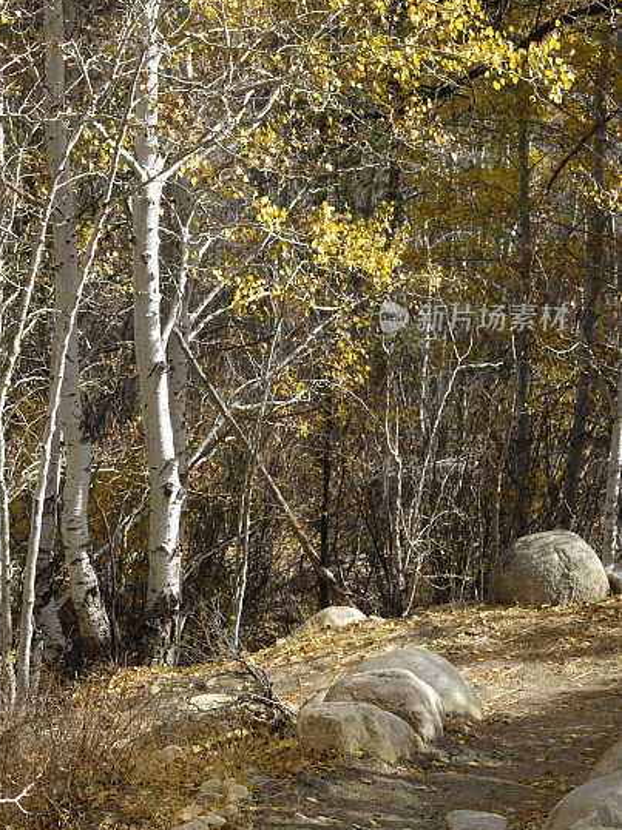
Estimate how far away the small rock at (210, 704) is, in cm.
606.6
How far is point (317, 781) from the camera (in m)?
4.844
